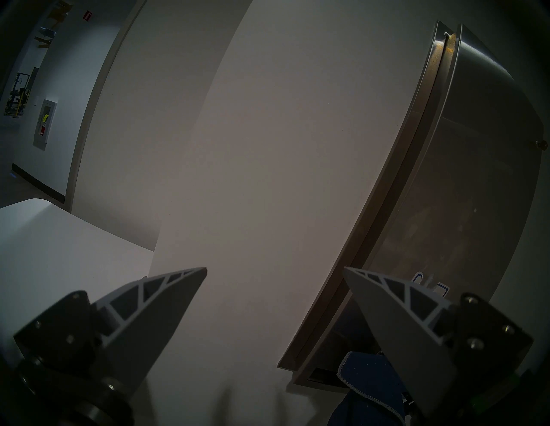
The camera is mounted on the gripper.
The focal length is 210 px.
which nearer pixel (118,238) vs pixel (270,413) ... Pixel (270,413).
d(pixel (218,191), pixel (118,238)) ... 16.1in.
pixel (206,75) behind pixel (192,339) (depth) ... 6.2in.
